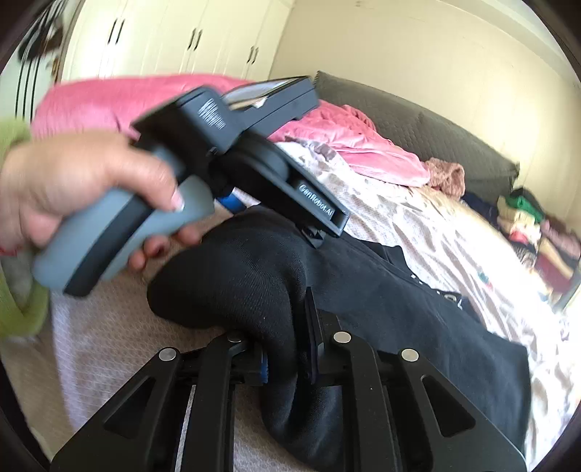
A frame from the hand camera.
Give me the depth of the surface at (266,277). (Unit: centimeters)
Somewhere near 9.6 cm.
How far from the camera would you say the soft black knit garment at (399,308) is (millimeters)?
It's roughly 167 mm from the lens.
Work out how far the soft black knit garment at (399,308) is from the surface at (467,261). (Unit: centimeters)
About 32.8 cm.
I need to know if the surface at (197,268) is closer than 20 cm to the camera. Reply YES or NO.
YES
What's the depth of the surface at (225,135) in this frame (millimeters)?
Its depth is about 93 mm.
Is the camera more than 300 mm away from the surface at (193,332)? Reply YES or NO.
NO
